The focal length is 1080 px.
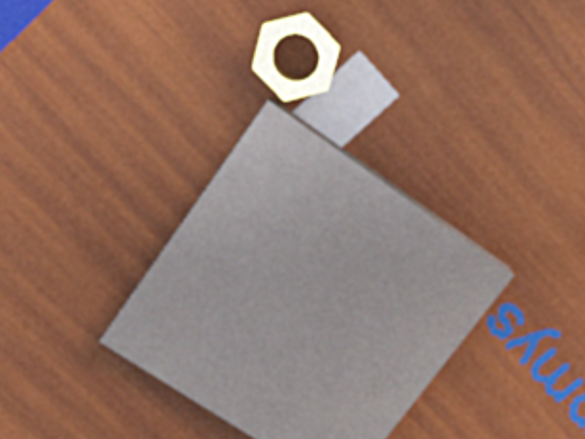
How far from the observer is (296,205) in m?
0.239

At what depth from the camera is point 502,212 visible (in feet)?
0.799

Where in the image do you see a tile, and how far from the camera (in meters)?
(305, 298), 0.244 meters

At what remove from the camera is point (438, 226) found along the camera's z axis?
9.38 inches

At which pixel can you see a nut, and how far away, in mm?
(277,74), 230 mm

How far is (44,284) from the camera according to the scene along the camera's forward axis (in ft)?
0.829

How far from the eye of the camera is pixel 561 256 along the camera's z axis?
0.805ft
